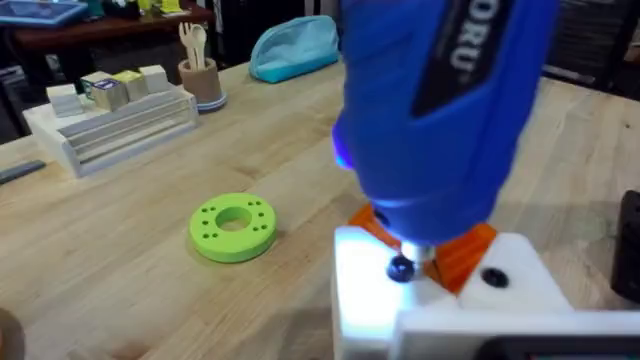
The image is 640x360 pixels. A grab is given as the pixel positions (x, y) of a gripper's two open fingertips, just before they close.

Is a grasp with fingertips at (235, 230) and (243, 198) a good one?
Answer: Yes

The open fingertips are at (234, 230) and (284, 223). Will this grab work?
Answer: Yes

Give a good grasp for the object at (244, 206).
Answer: [[230, 228], [288, 229]]

